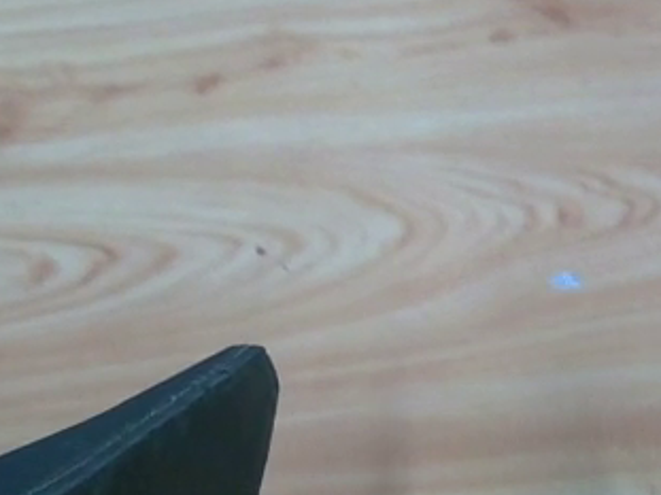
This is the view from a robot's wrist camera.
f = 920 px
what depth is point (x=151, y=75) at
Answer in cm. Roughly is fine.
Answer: 31 centimetres
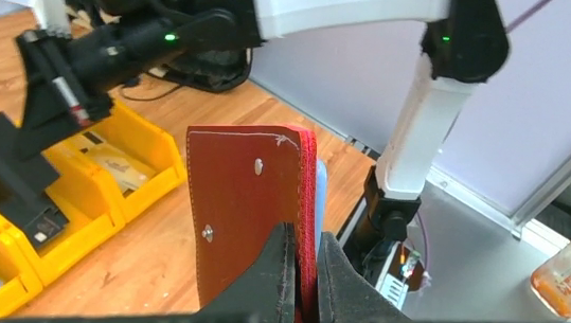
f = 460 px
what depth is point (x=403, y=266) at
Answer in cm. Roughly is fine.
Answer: 72 centimetres
